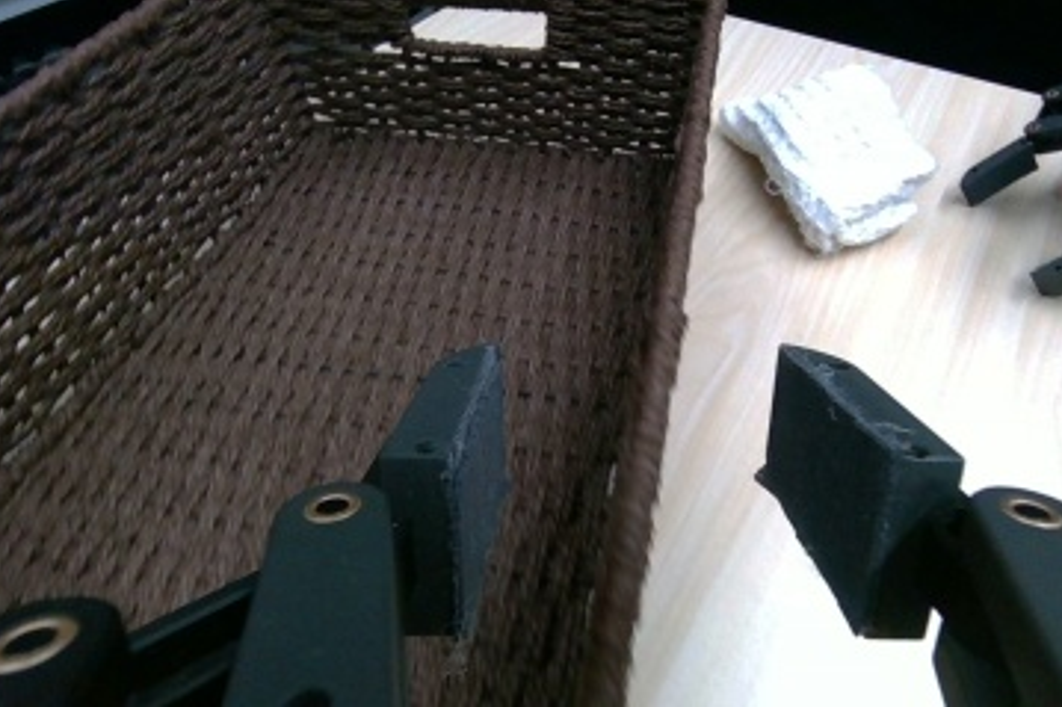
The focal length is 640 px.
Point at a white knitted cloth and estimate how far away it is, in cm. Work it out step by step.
Position in the image: (841, 155)
Edge pixels: (793, 90), (885, 234)
Apparent size = √((885 - 793)² + (234 - 90)²) = 171 px
True size ≈ 10.0 cm
Distance = focal length × true size / apparent size = 640 × 10.0 / 171 = 37.4 cm
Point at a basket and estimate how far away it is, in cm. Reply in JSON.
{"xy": [294, 196], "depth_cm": 38.5}
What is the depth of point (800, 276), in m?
0.352
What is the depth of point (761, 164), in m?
0.416
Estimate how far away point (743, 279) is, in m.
0.351
